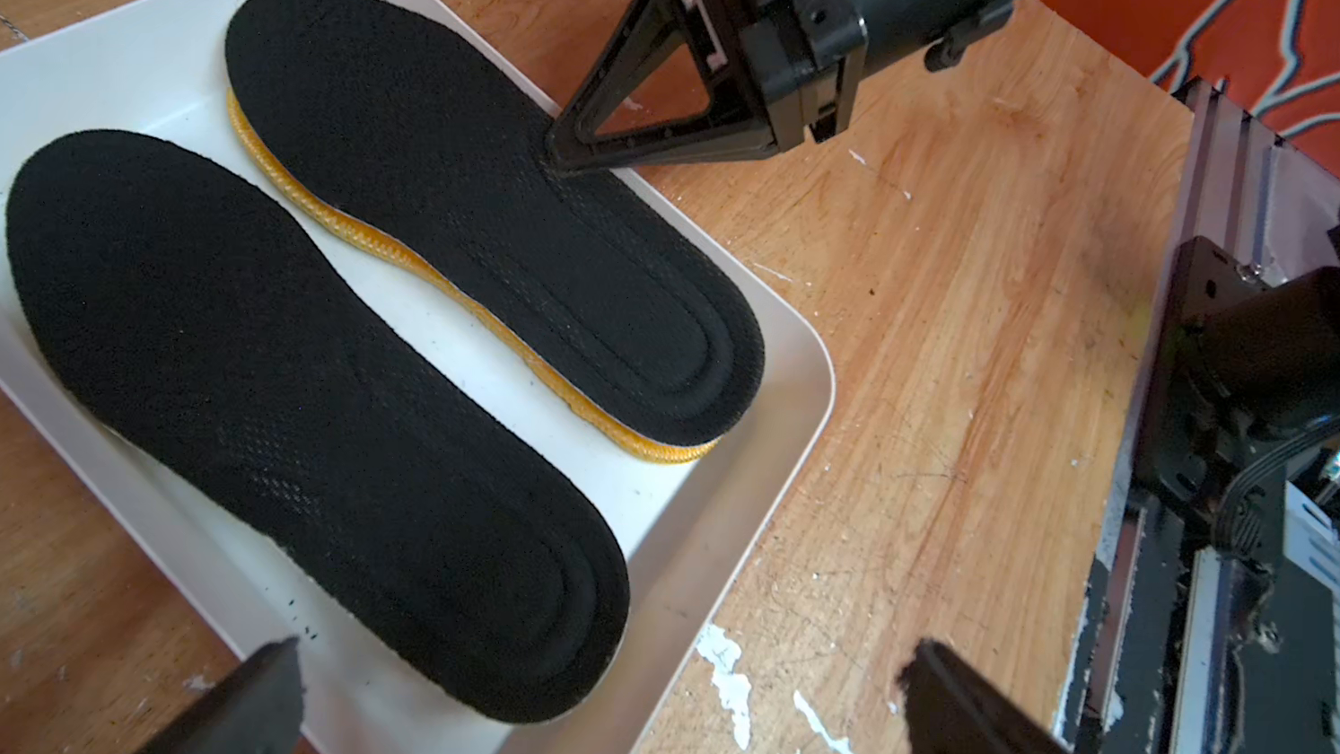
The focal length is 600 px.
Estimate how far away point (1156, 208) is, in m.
0.397
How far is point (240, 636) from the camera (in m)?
0.146
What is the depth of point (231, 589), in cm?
16.4
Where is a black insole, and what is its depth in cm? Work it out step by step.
Location: (199, 325)
Edges: (17, 177), (616, 648)
Span in the image = √((616 - 17)² + (648 - 177)²) = 762 px
Physical span ≈ 23.3 cm
Depth = focal length × physical span / span in the image = 600 × 23.3 / 762 = 18.3 cm
